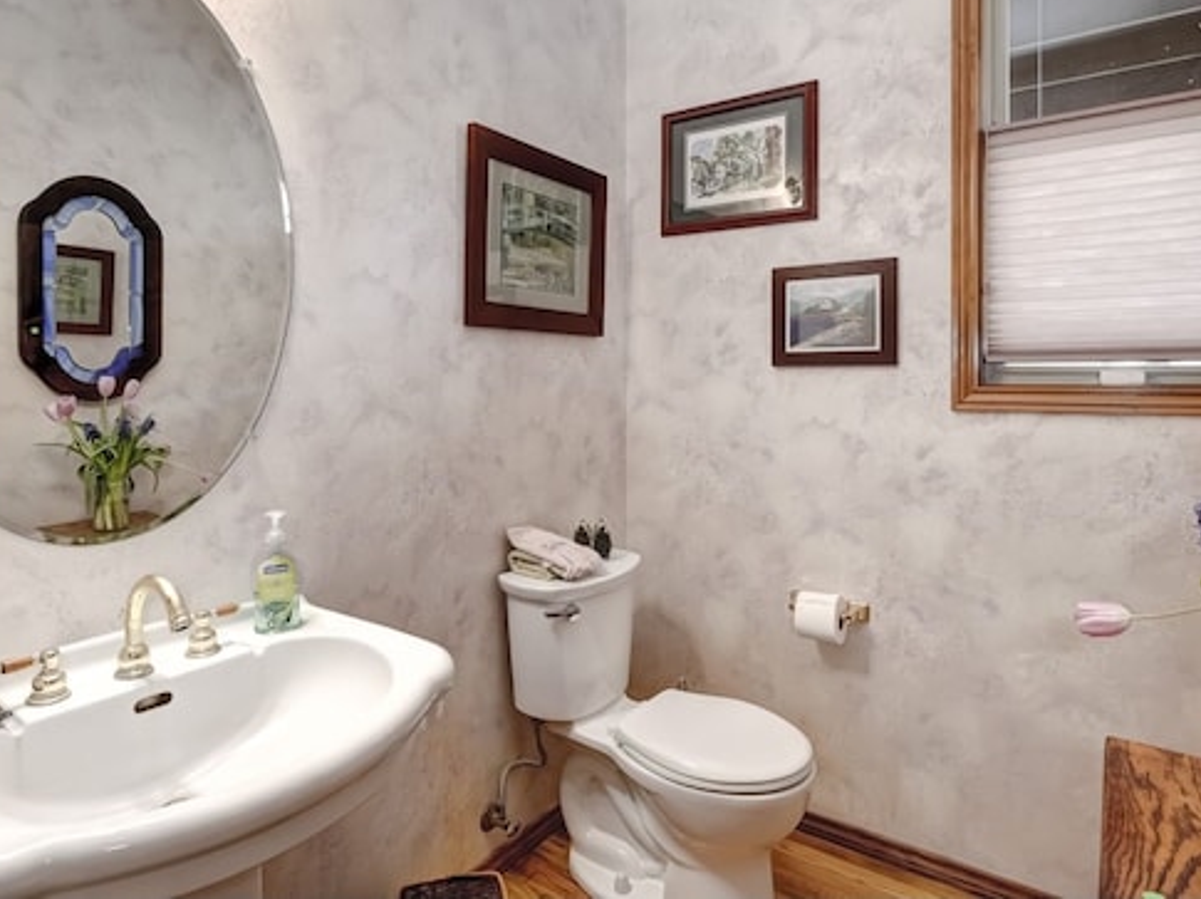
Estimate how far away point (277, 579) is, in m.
1.225
